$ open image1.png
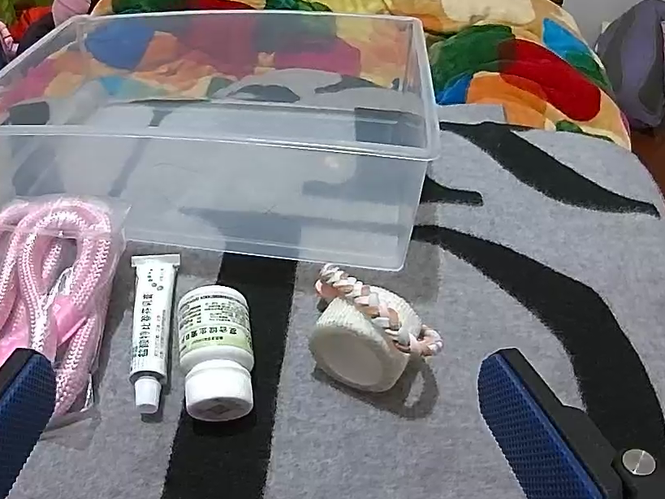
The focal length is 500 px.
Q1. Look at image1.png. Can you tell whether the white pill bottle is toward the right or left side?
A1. left

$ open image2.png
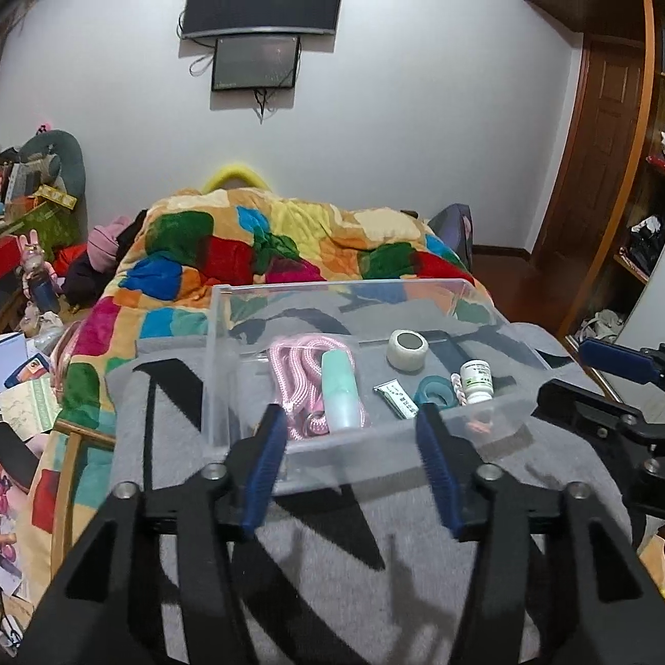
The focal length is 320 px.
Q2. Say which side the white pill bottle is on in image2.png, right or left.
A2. right

